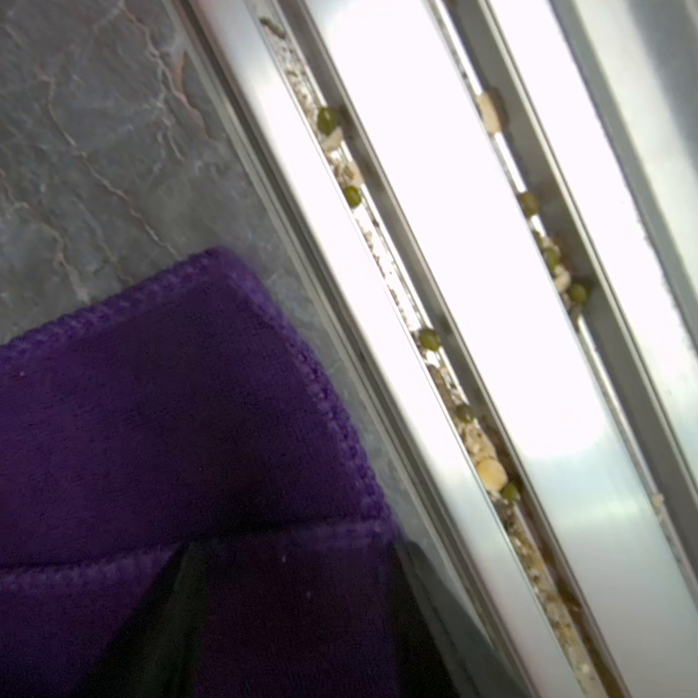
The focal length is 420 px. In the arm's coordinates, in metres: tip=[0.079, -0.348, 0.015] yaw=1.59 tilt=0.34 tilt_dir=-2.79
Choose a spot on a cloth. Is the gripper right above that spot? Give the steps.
Cloth: pixel (152, 427)
Spot straight below the gripper: (298, 562)
Gap right in the picture ≈ -0.033 m
Gap up in the picture ≈ 0.028 m
Picture right, in the arm's axes = (cos(yaw), sin(yaw)) = (cos(1.59), sin(1.59)) = (-0.019, 1.000)
Picture up, in the arm's axes = (-sin(yaw), cos(yaw)) = (-1.000, -0.019)
Move = gap right · picture right + gap up · picture up = -0.033 · (-0.019, 1.000) + 0.028 · (-1.000, -0.019) = (-0.027, -0.034) m
Goal = tip + move = (0.079, -0.348) + (-0.027, -0.034) = (0.052, -0.382) m
Distance to move = √((-0.027)² + (-0.034)²) = 0.043 m
Lined up (within 0.02 m)? 0.043 ≥ 0.02, so no
